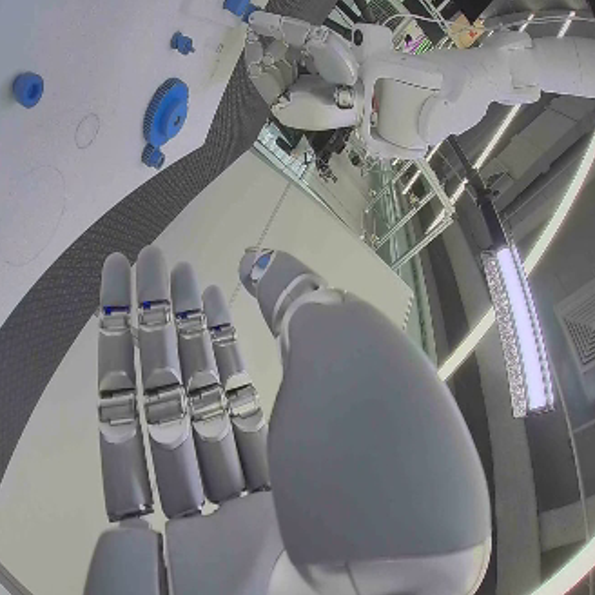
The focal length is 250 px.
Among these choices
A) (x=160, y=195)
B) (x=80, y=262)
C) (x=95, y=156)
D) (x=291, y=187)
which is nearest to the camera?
(x=95, y=156)

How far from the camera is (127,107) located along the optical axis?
0.163 meters

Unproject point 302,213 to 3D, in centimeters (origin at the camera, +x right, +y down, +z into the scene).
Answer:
(2.2, -31.8, 113.6)

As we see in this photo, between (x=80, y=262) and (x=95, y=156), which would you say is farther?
(x=80, y=262)

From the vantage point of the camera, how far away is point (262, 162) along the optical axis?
108.5cm

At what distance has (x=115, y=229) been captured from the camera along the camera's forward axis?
0.826 ft

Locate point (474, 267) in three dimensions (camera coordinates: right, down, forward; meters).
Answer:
(1.780, -0.299, 2.115)

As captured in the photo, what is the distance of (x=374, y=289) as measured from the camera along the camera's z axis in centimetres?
126.5

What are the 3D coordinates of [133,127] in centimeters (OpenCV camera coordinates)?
(-15.3, -13.6, 18.6)

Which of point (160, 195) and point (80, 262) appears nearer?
point (80, 262)

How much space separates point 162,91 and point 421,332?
8.030 ft

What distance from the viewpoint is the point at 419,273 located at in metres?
2.411

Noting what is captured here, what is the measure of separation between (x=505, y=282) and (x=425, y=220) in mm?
2629

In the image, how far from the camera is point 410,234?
2693mm

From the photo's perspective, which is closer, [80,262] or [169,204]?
[80,262]

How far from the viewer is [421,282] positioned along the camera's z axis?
235.5cm

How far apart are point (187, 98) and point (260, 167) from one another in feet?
2.991

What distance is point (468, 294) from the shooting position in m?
2.101

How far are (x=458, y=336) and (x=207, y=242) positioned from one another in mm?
2171

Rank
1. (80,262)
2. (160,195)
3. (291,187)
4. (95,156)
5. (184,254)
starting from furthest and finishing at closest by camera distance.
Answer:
(291,187) → (184,254) → (160,195) → (80,262) → (95,156)

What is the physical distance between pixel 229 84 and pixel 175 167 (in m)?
0.132

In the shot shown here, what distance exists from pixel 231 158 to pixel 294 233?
1.667 ft

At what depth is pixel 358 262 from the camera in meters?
1.237
